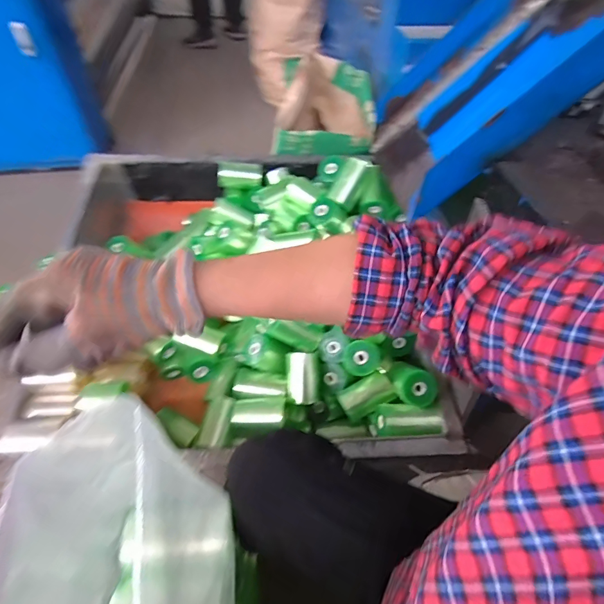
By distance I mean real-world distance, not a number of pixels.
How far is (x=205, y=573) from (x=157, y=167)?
989 millimetres

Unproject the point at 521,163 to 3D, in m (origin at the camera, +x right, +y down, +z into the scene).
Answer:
(0.362, -0.229, 0.620)

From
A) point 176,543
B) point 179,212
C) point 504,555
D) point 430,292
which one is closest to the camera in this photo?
point 504,555

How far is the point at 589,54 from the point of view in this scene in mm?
527

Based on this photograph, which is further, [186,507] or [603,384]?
[186,507]

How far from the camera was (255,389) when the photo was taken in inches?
31.81

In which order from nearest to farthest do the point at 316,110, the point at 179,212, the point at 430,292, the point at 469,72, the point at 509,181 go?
the point at 430,292
the point at 509,181
the point at 469,72
the point at 179,212
the point at 316,110

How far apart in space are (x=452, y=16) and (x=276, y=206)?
0.663 metres

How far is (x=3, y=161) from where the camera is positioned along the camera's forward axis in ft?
4.880

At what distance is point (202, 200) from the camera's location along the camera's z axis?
113.8 cm

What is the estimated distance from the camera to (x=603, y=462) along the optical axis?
0.534ft

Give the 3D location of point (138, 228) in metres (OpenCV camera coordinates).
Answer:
(-0.503, -0.226, 1.156)

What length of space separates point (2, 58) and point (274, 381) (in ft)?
4.528

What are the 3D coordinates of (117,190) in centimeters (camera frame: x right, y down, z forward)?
(-52.9, -32.0, 108.0)

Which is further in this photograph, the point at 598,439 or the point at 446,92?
the point at 446,92

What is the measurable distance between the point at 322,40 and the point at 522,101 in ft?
5.896

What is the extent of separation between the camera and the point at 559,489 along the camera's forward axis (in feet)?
0.564

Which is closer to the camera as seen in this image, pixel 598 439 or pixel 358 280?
pixel 598 439

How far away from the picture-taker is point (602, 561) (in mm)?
162

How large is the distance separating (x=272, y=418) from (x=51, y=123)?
1.459m

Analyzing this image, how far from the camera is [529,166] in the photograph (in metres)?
0.615

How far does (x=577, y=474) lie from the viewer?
168mm

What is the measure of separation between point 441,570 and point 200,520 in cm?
28.0
